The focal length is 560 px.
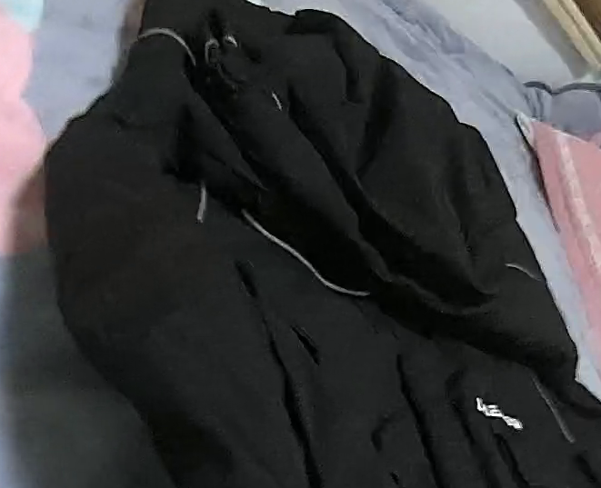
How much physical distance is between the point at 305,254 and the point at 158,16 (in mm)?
192

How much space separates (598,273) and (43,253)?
89.0 cm

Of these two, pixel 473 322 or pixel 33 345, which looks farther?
pixel 473 322

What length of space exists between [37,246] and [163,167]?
85 millimetres

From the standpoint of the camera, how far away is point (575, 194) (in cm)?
97.4

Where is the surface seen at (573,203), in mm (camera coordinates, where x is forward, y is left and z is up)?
(966, -502, 91)

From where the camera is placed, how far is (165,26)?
347mm

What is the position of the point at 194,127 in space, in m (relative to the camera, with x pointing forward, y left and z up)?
(0.298, 0.059, 0.064)

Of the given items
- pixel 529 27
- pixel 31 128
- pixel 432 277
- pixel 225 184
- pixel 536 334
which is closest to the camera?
pixel 31 128

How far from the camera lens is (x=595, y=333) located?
2.581 feet

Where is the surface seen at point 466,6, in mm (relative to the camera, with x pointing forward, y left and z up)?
(1136, -338, 540)

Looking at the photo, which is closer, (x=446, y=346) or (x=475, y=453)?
(x=475, y=453)

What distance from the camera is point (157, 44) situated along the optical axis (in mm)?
322

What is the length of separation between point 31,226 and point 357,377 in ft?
0.591

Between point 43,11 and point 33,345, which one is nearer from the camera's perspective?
point 33,345

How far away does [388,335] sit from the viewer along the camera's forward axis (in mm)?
342

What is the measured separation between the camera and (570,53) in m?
1.214

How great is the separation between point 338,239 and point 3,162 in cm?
18.5

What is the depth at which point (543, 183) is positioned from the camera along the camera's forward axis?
103.1cm

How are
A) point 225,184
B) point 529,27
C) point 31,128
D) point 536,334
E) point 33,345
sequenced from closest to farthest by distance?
point 33,345 → point 31,128 → point 225,184 → point 536,334 → point 529,27

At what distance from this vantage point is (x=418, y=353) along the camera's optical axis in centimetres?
35.2

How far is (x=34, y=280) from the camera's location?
19.4cm

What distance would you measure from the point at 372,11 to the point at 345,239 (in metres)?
0.664
